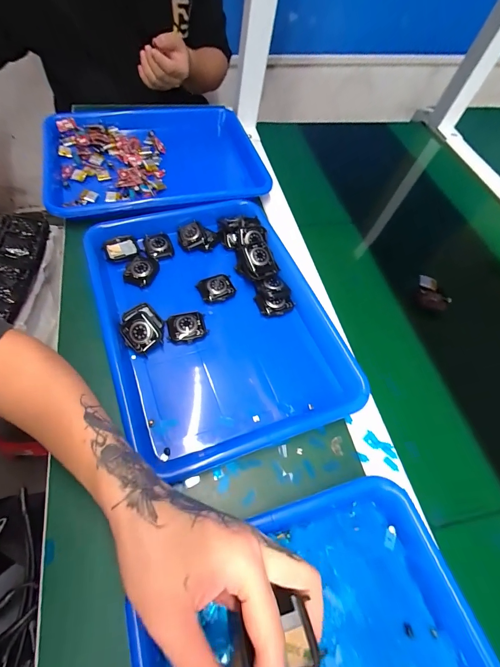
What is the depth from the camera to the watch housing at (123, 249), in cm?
43.8
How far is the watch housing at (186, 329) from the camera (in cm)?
37.6
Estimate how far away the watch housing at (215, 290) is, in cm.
41.4
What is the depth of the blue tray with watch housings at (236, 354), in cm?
38.3
